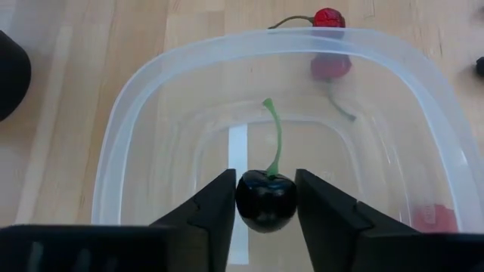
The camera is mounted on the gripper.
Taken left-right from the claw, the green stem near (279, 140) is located 1.1 centimeters to the right.
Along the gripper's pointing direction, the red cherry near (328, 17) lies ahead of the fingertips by 8.9 centimeters.
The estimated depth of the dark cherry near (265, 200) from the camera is 8.9 centimeters.
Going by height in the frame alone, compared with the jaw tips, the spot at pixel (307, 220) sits lower.
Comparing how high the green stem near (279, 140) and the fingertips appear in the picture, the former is higher.
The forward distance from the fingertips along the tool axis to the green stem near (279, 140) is 4.3 centimeters.
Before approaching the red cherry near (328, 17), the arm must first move 4.7 centimeters to the right and 7.6 centimeters up.
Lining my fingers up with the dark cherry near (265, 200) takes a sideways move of 0.2 centimeters to the left.
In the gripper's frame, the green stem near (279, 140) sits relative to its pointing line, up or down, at 0.4 centimeters up.
